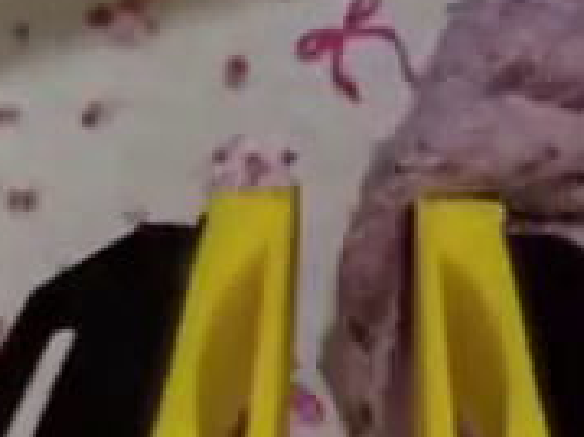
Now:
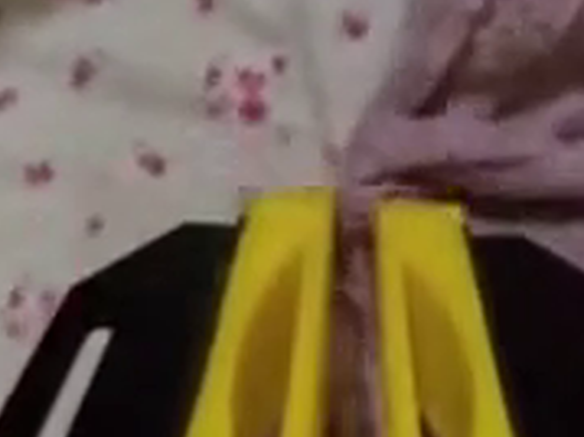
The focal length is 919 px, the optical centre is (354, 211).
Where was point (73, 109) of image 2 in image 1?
[73, 146]
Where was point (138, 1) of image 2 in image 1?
[168, 58]
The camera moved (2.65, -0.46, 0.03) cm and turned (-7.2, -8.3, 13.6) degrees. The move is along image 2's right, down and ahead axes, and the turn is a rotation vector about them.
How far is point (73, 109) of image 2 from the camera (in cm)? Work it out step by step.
In image 1: (73, 146)
Lens distortion: too large to triangulate
Depth by eye ≈ 20.2 cm
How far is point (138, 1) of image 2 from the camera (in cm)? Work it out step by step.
In image 1: (168, 58)
Lens distortion: too large to triangulate
Depth by eye ≈ 20.4 cm
